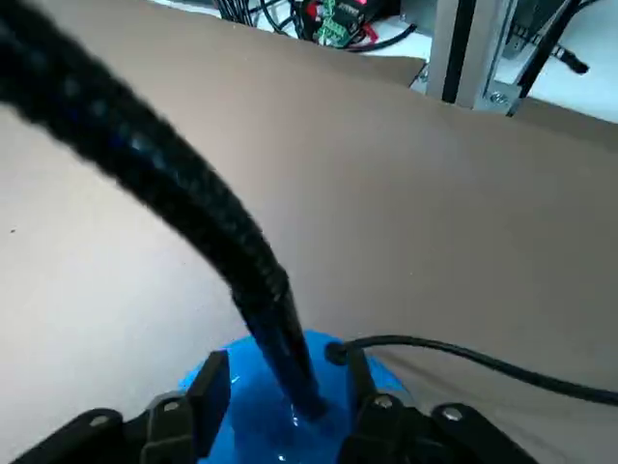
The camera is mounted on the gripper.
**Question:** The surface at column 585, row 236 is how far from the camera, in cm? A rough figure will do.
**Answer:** 21 cm

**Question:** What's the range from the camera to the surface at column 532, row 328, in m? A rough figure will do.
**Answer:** 0.19 m

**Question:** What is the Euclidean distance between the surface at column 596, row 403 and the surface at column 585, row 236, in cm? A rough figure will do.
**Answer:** 9 cm

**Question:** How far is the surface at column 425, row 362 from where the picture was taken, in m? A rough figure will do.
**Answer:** 0.18 m

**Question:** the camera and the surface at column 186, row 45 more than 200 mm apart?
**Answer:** yes

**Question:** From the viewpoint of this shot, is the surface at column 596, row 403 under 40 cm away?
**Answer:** yes

